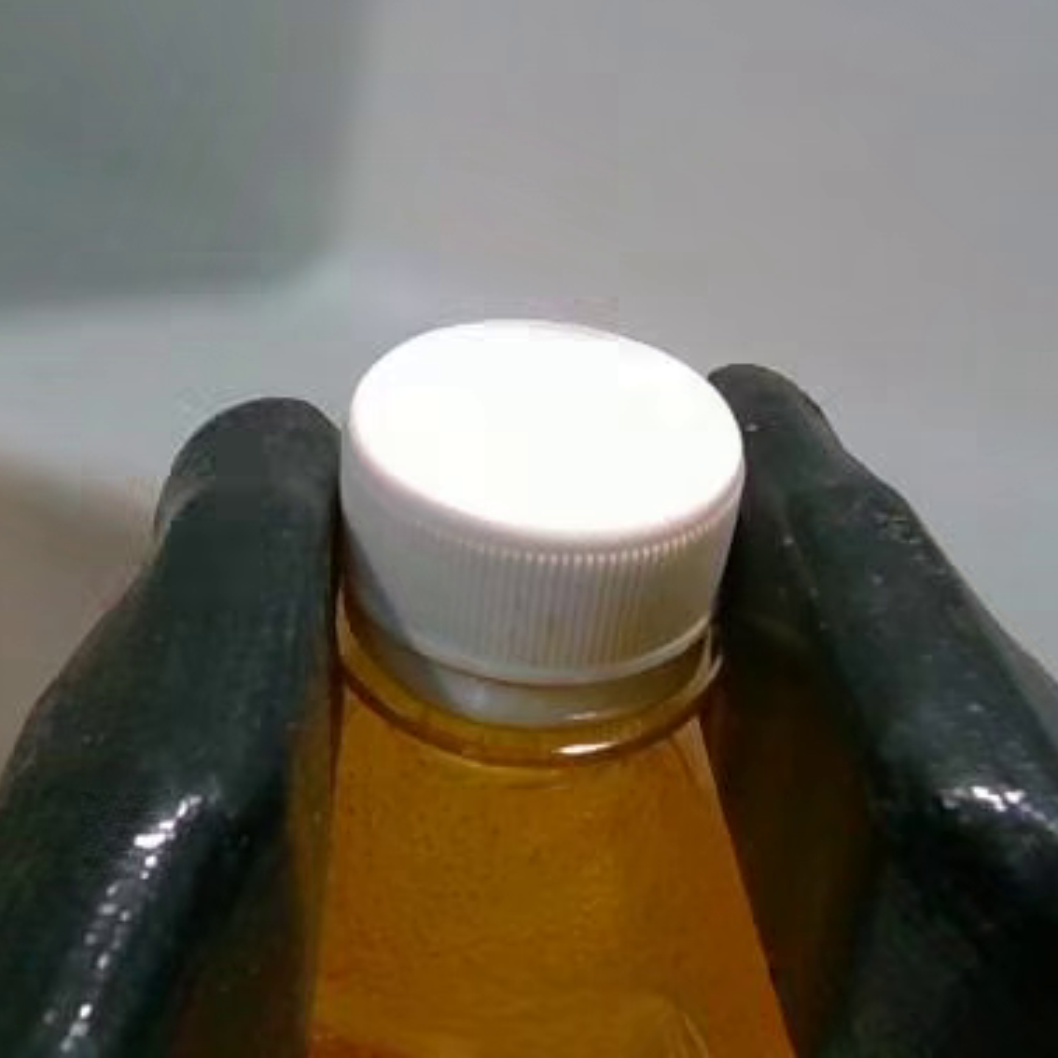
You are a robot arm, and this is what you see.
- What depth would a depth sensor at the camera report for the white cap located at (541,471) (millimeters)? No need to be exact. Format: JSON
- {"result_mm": 73}
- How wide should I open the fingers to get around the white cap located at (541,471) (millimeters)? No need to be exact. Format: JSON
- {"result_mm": 25}
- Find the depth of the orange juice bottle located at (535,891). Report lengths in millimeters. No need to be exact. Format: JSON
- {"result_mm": 81}
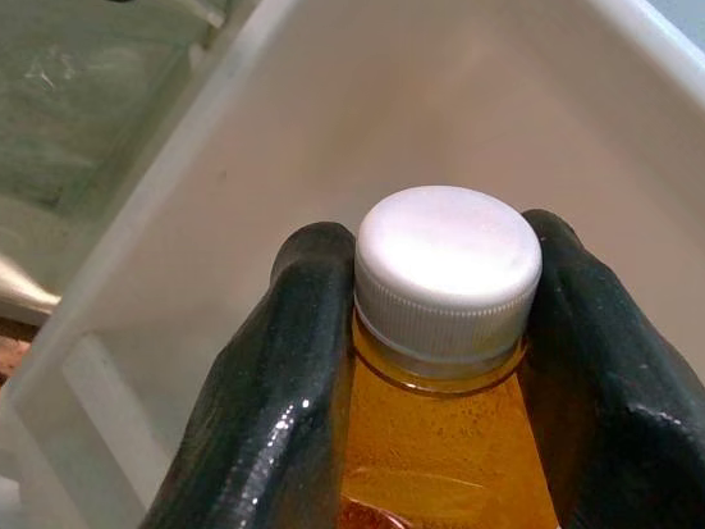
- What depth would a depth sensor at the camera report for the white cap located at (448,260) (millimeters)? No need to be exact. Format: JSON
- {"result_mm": 72}
